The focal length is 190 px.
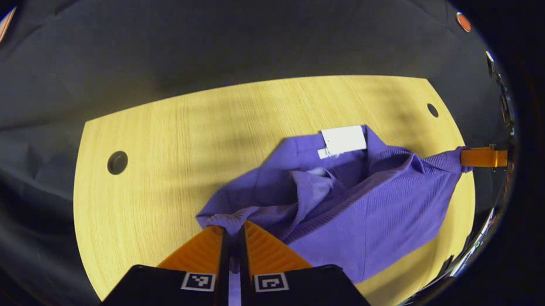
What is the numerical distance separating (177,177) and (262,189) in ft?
0.45

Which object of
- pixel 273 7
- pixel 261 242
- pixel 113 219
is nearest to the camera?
pixel 261 242

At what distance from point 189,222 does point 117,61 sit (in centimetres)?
30.6

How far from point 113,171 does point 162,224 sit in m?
0.16

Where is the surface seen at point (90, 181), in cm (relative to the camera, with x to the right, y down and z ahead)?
(-35.8, 7.2, 23.9)

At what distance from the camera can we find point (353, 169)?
296 millimetres

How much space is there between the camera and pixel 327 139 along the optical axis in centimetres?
30.9

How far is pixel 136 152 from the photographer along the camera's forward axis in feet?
0.91

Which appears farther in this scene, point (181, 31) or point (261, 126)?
point (261, 126)

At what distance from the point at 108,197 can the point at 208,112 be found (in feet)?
0.88

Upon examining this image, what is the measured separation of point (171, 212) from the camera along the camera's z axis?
0.809 ft

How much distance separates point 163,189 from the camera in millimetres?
260

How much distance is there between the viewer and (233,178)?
0.914ft

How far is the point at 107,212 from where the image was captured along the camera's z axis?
8.80 inches

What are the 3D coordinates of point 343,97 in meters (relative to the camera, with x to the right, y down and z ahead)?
(0.154, -0.129, 0.361)

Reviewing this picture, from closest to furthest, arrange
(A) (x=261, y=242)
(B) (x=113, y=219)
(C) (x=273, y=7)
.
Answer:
1. (A) (x=261, y=242)
2. (C) (x=273, y=7)
3. (B) (x=113, y=219)

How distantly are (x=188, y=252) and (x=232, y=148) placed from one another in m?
0.22

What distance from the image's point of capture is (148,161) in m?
0.27

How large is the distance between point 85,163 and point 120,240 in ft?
0.69

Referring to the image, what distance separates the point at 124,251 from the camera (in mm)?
200

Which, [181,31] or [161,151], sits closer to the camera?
[181,31]

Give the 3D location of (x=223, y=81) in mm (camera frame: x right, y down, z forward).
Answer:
(-86, -153, 317)
